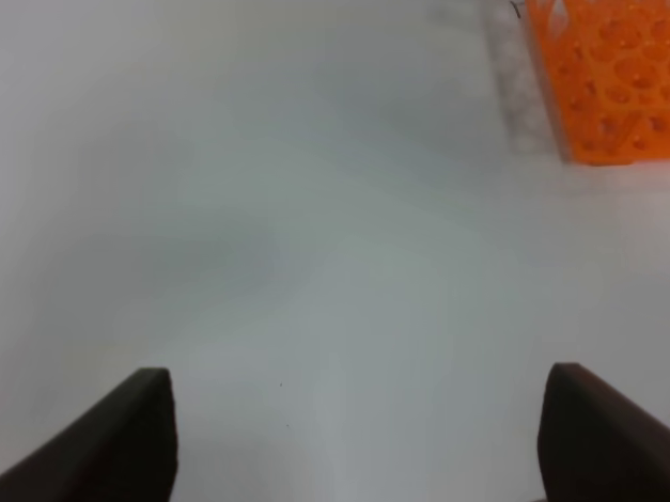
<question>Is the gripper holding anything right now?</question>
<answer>No, nothing can be seen between its dark fingers.</answer>
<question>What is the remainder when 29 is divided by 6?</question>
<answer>The remainder is 5, because 6 times 4 is 24 and 29 minus 24 is 5.</answer>
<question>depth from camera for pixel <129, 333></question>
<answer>37.3 cm</answer>
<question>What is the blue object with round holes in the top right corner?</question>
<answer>It's orange, not blue; it looks like a plastic rack or tray.</answer>
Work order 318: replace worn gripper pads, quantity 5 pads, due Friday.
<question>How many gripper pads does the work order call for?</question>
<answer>5 pads</answer>
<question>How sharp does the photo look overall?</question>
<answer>It looks rather soft and slightly blurry.</answer>
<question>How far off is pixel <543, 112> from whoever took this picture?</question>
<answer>47.4 cm</answer>
